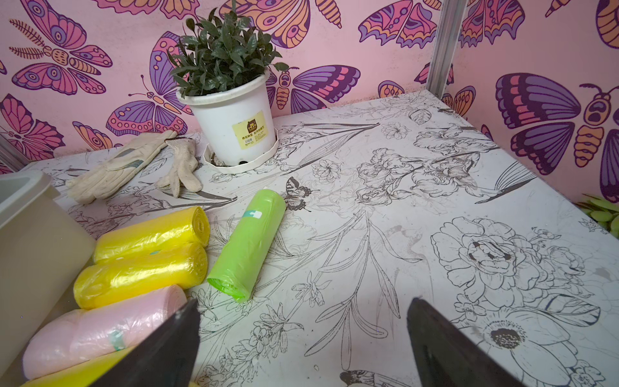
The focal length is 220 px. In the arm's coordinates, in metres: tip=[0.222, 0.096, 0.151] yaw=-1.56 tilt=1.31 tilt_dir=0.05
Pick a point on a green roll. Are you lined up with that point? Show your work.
Green roll: pixel (233, 276)
Going straight down, the gripper lands at: (332, 384)
Error right in the picture ≈ -0.093 m
Error up in the picture ≈ 0.078 m
Picture right, in the arm's axes = (cos(yaw), sin(yaw)) = (cos(-1.56), sin(-1.56)) = (0.011, -1.000)
Picture up, in the arm's axes = (-sin(yaw), cos(yaw)) = (1.000, 0.011)
Move = error right * picture right + error up * picture up = -0.093 * (0.011, -1.000) + 0.078 * (1.000, 0.011) = (0.077, 0.094) m
New position = tip + move = (0.222, 0.096) + (0.077, 0.094) = (0.299, 0.190) m
Length of the move = sqrt(0.077^2 + 0.094^2) = 0.122 m
Lined up (within 0.02 m)? 0.122 >= 0.02, so no
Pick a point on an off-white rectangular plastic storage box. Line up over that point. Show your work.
Off-white rectangular plastic storage box: pixel (46, 245)
Going straight down, the gripper lands at: (332, 384)
Error right in the picture ≈ -0.280 m
Error up in the picture ≈ 0.095 m
Picture right, in the arm's axes = (cos(yaw), sin(yaw)) = (cos(-1.56), sin(-1.56)) = (0.011, -1.000)
Picture up, in the arm's axes = (-sin(yaw), cos(yaw)) = (1.000, 0.011)
Move = error right * picture right + error up * picture up = -0.280 * (0.011, -1.000) + 0.095 * (1.000, 0.011) = (0.092, 0.281) m
New position = tip + move = (0.222, 0.096) + (0.092, 0.281) = (0.314, 0.377) m
Length of the move = sqrt(0.092^2 + 0.281^2) = 0.296 m
Lined up already (within 0.02 m)? 0.296 >= 0.02, so no
